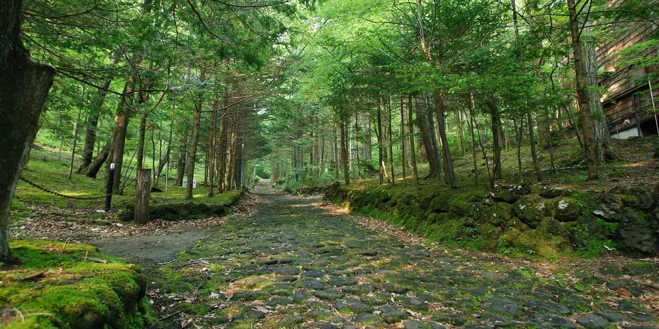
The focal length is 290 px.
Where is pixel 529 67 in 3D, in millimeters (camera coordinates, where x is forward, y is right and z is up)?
(7293, 5022, 2443)

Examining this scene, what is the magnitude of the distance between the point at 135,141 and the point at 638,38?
26.6 m

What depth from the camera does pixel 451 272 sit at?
15.3 ft

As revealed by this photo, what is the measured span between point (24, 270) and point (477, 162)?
53.2 feet

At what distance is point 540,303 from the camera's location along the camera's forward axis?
3.35m

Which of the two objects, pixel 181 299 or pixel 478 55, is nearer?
pixel 181 299

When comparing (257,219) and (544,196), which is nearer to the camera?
(544,196)

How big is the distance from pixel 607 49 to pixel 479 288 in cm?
1913

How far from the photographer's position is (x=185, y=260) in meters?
5.06

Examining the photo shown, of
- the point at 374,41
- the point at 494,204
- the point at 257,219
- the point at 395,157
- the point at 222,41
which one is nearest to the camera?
the point at 222,41

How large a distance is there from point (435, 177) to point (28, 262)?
12052 millimetres

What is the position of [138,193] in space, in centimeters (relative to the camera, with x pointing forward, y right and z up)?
(834, -549, -82)

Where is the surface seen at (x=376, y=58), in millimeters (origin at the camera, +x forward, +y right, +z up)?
(9758, 1585, 3570)

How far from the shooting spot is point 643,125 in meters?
13.0

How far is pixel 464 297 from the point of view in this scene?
360cm

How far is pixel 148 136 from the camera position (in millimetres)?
18484

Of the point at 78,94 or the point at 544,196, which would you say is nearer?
the point at 544,196

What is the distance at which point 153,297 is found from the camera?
10.8 feet

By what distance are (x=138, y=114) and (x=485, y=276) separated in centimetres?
894

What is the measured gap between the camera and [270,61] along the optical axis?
41.9 ft

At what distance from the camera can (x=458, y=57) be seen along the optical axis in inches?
313

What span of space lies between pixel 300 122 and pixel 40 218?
52.8ft

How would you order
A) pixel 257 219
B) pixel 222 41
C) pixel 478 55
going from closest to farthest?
pixel 222 41 → pixel 478 55 → pixel 257 219
